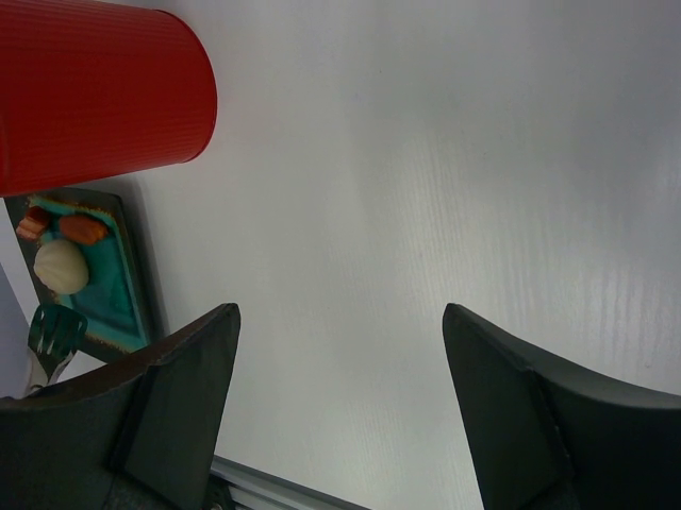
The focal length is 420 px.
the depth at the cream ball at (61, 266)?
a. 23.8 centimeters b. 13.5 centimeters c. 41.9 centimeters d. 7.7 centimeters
c
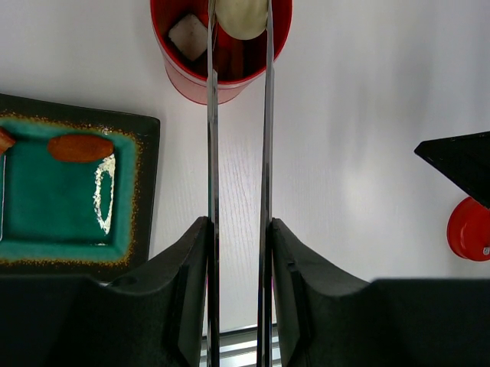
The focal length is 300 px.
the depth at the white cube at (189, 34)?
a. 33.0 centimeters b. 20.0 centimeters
a
